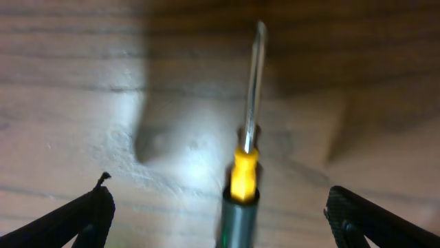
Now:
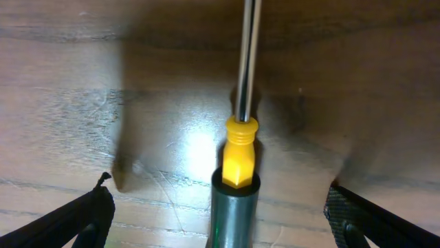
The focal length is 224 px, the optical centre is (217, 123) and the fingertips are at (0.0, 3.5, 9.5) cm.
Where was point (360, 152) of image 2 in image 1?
[338, 171]
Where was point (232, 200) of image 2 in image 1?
[238, 209]
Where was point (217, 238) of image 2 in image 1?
[226, 239]
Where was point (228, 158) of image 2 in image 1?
[235, 177]
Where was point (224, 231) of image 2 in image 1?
[232, 234]
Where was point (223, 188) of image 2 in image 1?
[231, 201]
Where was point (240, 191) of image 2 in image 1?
[245, 203]
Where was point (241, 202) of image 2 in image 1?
[246, 211]
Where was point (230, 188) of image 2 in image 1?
[237, 201]
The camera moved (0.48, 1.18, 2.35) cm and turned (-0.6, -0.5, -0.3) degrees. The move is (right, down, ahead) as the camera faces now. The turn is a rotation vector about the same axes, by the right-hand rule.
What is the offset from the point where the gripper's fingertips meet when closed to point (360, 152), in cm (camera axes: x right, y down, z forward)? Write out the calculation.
Match in image 1: (338, 171)
Lens distortion: small
Without the rotation = (338, 171) rotated by (0.6, 0.5, 0.3) degrees = (340, 169)
Parallax in x = 340 − 360 = -20 px
Pixels from centre = 340 − 217 = 123 px
Depth = (focal length × move right − pixels from centre × move ahead) ÷ parallax = (224 × 0.48 − 123 × 2.35) ÷ (-20) = (107.52 − 289.05) ÷ (-20) = -181.53 ÷ (-20) = 9.1 cm
Right of the camera = (x − centre x) × depth ÷ focal length = (360 − 217) × 9.1 ÷ 224 = 5.8 cm
Down from the camera = (y − centre y) × depth ÷ focal length = (152 − 123) × 9.1 ÷ 224 = 1.2 cm
Offset = (right, down, depth) − fingertips = (5.8, 1.2, 9.1) − (0.0, 3.5, 9.5) = (5.8, -2.3, -0.4) cm
Between the fingers? no
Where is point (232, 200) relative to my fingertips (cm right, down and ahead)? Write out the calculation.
Match in image 1: (238, 209)
Lens distortion: small
Without the rotation = (238, 209) rotated by (0.6, 0.5, 0.3) degrees = (239, 207)
Parallax in x = 239 − 232 = 7 px, too small to triangulate
Estimated depth ≈ 7.7 cm
Right of the camera = (x − centre x) × depth ÷ focal length = (232 − 217) × 7.7 ÷ 224 = 0.5 cm
Down from the camera = (y − centre y) × depth ÷ focal length = (200 − 123) × 7.7 ÷ 224 = 2.6 cm
Offset = (right, down, depth) − fingertips = (0.5, 2.6, 7.7) − (0.0, 3.5, 9.5) = (0.5, -0.9, -1.8) cm
Between the fingers? maybe
